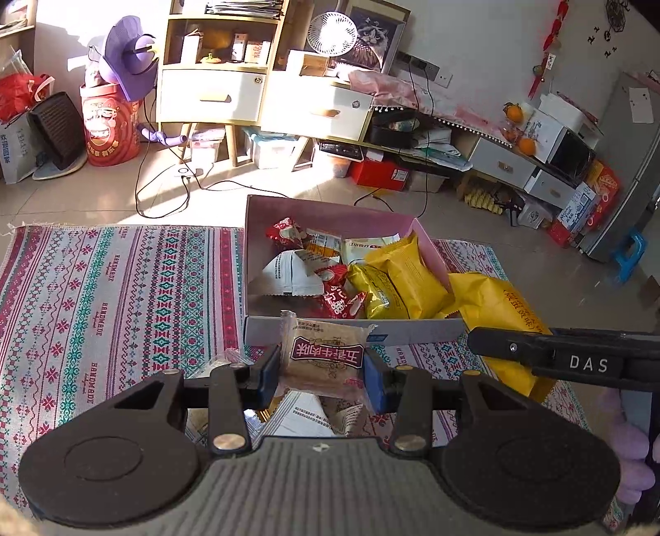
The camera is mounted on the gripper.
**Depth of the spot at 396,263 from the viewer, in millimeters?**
Roughly 339 millimeters.

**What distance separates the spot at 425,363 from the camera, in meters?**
0.320 meters, roughly.

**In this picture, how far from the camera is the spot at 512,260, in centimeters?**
It's about 129.4 centimeters away.

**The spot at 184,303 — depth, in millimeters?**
It's 300 millimeters away.

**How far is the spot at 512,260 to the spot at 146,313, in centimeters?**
It comes to 151.4 centimeters.

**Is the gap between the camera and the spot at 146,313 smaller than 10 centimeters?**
nope

